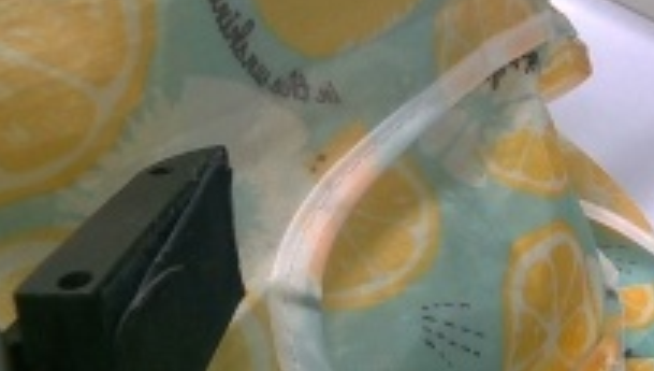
Compute the norm of the vector from pixel (649, 285) to pixel (571, 350).
(1) 0.064 m
(2) 0.035 m
(3) 0.212 m
(4) 0.116 m
Answer: 1
Farther one, pixel (620, 356) or pixel (626, 150)?
(1) pixel (620, 356)
(2) pixel (626, 150)
Answer: 2
Range to pixel (649, 285)?
(1) 0.103 m
(2) 0.221 m
(3) 0.151 m
(4) 0.323 m
Answer: 2
Depth estimate for pixel (159, 298), please.
(1) 0.019 m
(2) 0.072 m
(3) 0.037 m
(4) 0.010 m
Answer: 2
Which one is deeper in the image, pixel (82, 256) or pixel (571, 350)?
(1) pixel (82, 256)
(2) pixel (571, 350)
Answer: 2
Pixel (581, 24) is how far from the camera?
(1) 0.751 m
(2) 0.351 m
(3) 0.164 m
(4) 0.077 m
Answer: 2
Please compute the straight-line distance between pixel (620, 356) and pixel (159, 298).
(1) 0.266 m
(2) 0.093 m
(3) 0.055 m
(4) 0.157 m
Answer: 4
How far from pixel (581, 24) is pixel (626, 150)?
(1) 0.174 m
(2) 0.105 m
(3) 0.063 m
Answer: 2
